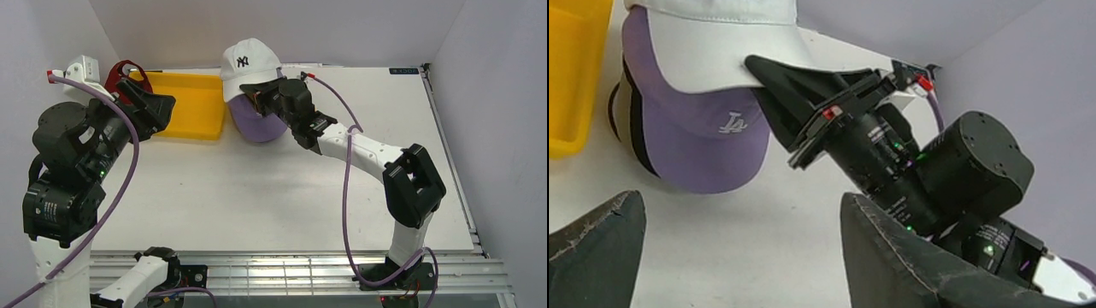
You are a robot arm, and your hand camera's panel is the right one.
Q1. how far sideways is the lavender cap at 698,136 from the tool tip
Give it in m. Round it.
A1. Left: 0.06m.

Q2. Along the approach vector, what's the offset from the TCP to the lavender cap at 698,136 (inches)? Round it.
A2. 11in.

